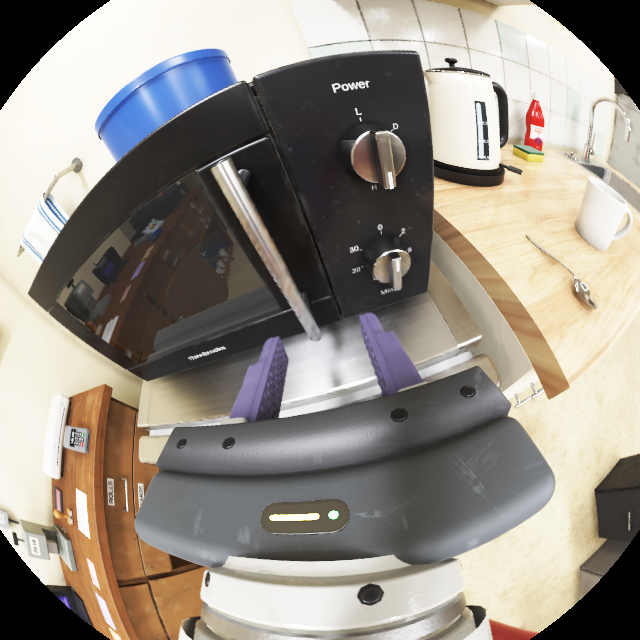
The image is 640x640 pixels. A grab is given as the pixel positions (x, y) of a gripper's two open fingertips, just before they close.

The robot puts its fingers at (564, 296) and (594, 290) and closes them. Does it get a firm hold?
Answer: Yes

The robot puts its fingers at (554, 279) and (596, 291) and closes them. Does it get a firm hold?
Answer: Yes

